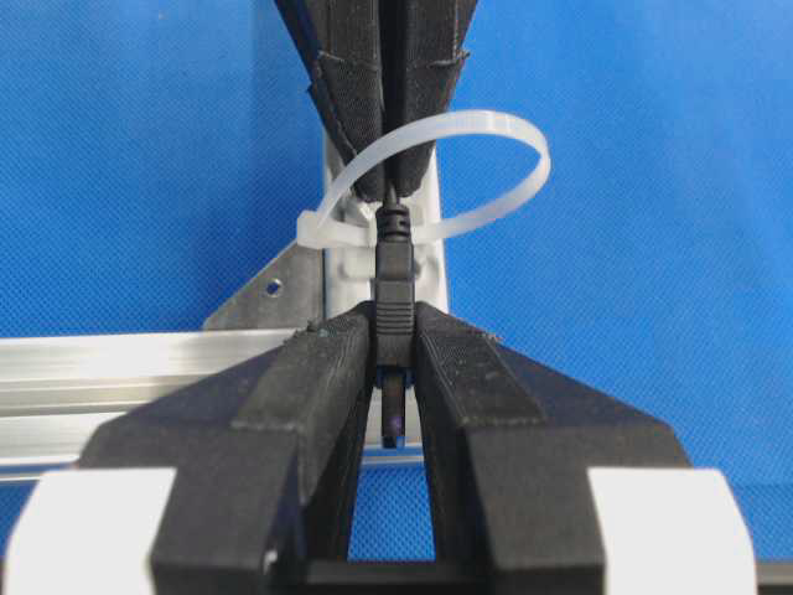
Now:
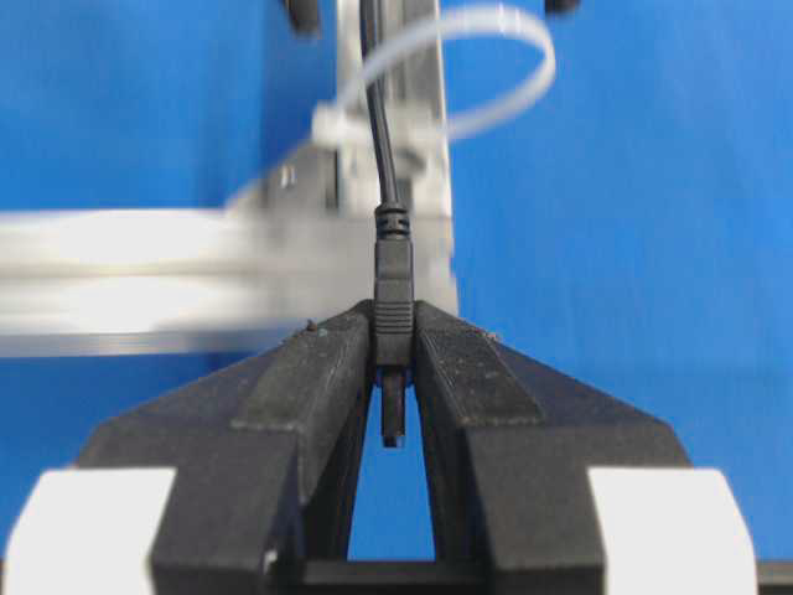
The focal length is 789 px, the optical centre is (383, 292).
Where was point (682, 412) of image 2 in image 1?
hidden
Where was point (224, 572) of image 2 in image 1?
on the gripper
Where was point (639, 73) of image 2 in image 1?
[642, 163]
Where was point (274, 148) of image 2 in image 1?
[261, 245]
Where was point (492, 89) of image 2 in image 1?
[489, 181]
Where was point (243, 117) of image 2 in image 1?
[230, 212]
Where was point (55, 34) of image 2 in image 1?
[37, 127]
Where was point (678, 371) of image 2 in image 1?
hidden
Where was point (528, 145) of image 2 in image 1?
[527, 240]
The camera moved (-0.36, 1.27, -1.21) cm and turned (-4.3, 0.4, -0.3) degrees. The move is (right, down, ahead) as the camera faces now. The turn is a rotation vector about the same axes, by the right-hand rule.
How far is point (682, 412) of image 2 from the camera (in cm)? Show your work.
In image 1: hidden, so can't triangulate
Depth ≈ 21.8 cm
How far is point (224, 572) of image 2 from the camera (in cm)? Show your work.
In image 1: it moves with the camera, so can't triangulate
Depth ≈ 6.0 cm
